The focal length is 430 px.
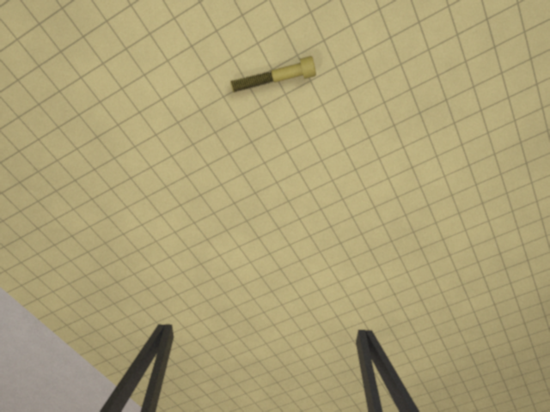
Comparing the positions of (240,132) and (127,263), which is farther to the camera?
(127,263)

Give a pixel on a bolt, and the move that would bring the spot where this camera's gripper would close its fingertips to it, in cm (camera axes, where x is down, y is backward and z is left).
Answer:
(277,75), offset (-13.0, -22.5, -0.4)

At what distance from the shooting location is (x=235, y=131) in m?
0.365

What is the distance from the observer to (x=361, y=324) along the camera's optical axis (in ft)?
1.588

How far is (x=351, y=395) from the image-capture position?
55.0 centimetres

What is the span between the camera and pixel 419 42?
328 millimetres

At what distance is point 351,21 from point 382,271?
0.245 metres

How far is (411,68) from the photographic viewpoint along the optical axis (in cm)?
33.8

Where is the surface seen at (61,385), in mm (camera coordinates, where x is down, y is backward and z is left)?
(794, -1909, 941)

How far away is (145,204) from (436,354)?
375 mm

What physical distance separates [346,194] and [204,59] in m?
0.170

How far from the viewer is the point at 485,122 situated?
0.362 meters

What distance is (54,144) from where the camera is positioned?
1.213 feet

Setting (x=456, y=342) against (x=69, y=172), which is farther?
(x=456, y=342)

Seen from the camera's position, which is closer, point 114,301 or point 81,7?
point 81,7

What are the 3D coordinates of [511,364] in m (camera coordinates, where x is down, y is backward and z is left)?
(0.191, -0.521, -0.285)

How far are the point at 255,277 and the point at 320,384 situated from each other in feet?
0.621

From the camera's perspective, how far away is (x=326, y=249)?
1.409 ft
